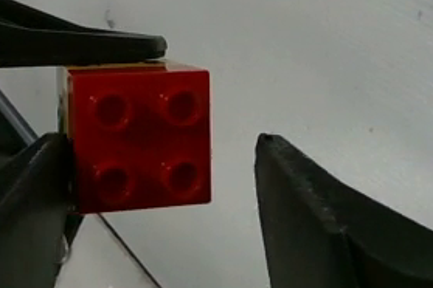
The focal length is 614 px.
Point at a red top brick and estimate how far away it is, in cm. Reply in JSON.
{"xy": [138, 137], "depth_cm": 13.6}
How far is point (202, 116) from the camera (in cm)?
13.8
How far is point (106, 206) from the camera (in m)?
0.14
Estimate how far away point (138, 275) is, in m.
0.47
